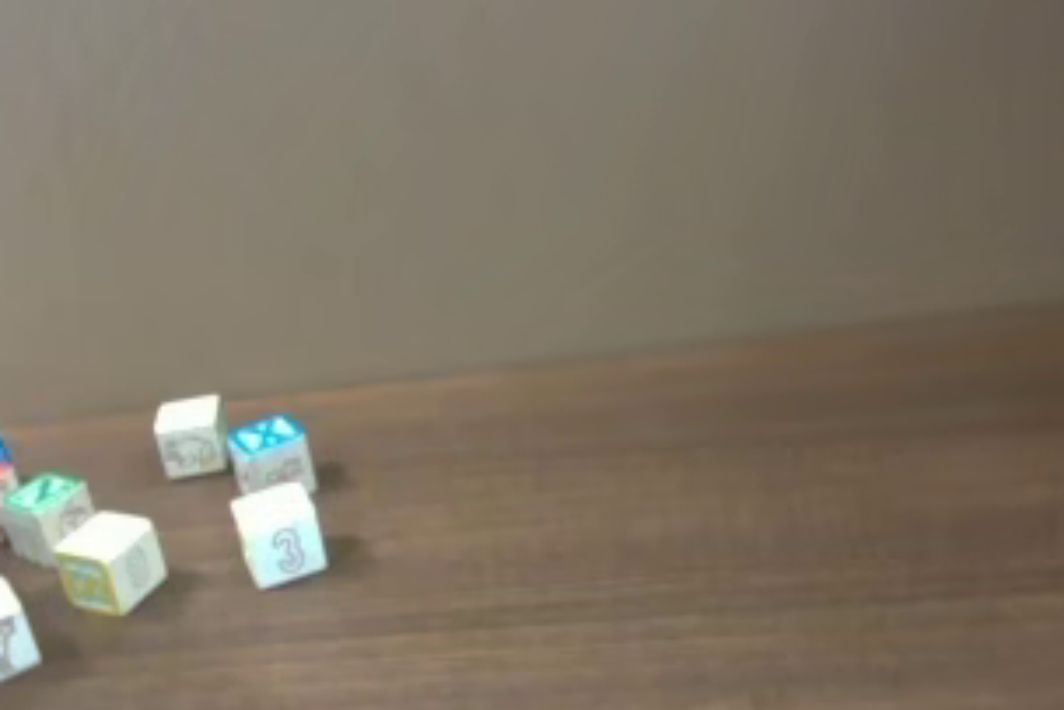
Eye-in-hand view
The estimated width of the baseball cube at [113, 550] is 4.6 centimeters.
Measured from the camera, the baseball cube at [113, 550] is 46.3 centimeters away.
